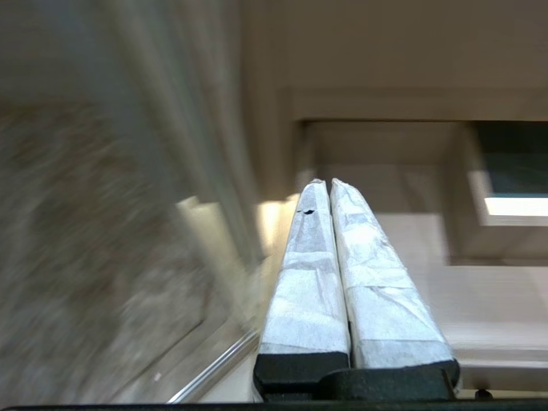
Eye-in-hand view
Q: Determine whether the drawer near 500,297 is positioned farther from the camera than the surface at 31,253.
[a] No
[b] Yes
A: [a] No
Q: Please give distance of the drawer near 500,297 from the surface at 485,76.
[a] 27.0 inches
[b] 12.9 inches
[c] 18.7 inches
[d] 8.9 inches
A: [b] 12.9 inches
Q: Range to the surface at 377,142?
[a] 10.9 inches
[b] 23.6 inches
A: [b] 23.6 inches
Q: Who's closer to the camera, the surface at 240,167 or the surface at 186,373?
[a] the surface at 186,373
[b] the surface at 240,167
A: [b] the surface at 240,167
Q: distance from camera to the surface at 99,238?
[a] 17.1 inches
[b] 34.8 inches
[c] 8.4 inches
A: [b] 34.8 inches
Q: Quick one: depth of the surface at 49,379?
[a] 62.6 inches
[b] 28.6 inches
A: [b] 28.6 inches
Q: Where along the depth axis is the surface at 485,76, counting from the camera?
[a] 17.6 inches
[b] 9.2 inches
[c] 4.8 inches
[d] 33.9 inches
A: [a] 17.6 inches
